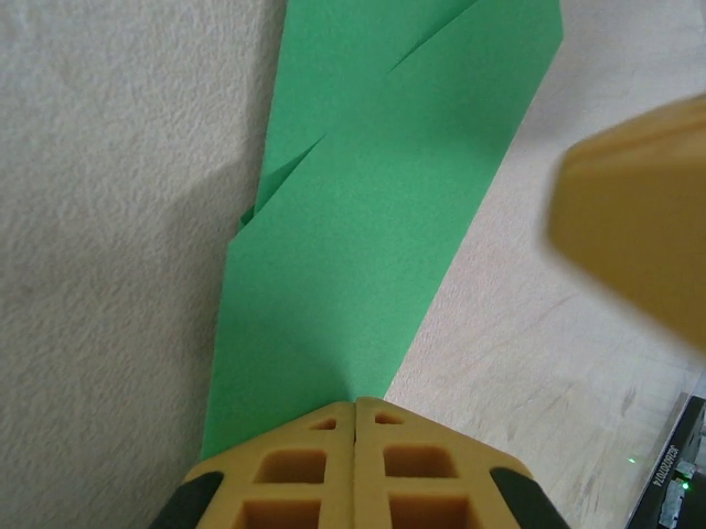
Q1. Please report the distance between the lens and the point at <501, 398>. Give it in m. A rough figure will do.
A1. Close to 0.14 m.

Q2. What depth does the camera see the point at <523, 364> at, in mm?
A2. The camera is 149 mm from the point at <523, 364>.

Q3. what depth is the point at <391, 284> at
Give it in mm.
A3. Depth: 92 mm.

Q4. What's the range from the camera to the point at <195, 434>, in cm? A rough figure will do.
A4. Estimated at 7 cm.

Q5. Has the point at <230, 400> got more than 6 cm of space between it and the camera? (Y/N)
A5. Y.

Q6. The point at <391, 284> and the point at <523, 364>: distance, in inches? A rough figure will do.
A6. 3 in

